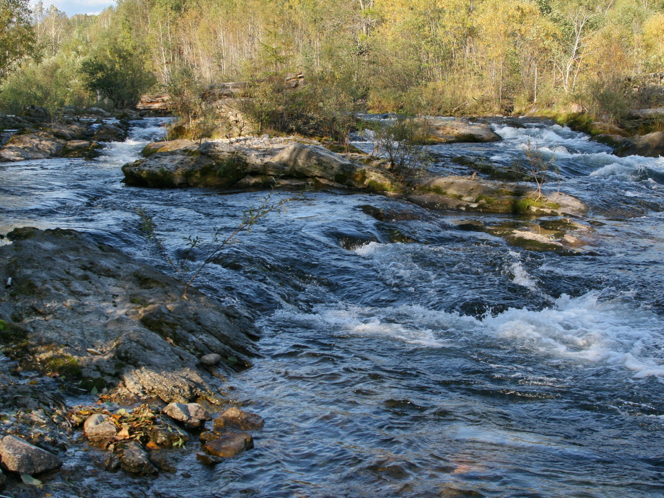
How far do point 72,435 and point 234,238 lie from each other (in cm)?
542

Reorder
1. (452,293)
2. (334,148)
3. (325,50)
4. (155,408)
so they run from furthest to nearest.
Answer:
(325,50), (334,148), (452,293), (155,408)

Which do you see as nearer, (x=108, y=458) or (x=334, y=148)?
(x=108, y=458)

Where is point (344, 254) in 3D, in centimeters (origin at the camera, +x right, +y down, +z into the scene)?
(21, 9, 936)

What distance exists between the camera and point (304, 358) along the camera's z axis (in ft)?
19.1

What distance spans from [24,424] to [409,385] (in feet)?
9.39

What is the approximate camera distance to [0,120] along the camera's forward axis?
23039 mm

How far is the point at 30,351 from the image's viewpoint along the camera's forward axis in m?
4.79

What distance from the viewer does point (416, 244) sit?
992 cm

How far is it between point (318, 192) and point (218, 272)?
591cm

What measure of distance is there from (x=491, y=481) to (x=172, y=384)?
2478 millimetres

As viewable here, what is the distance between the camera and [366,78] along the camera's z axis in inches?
1076

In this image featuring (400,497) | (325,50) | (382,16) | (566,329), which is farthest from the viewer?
(382,16)

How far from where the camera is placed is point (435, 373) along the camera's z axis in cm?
544

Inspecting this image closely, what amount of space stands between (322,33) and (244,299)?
4147 centimetres

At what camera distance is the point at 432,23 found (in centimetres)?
3632

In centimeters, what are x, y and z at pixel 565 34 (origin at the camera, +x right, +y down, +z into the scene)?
(1523, -1399, 3726)

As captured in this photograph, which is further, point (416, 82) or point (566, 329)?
point (416, 82)

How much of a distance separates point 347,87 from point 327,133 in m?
1.96

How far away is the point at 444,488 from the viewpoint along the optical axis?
3.64m

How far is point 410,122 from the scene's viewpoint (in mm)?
13878

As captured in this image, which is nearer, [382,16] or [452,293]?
[452,293]

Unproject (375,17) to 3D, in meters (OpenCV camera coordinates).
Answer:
(3.28, -17.37, 43.94)
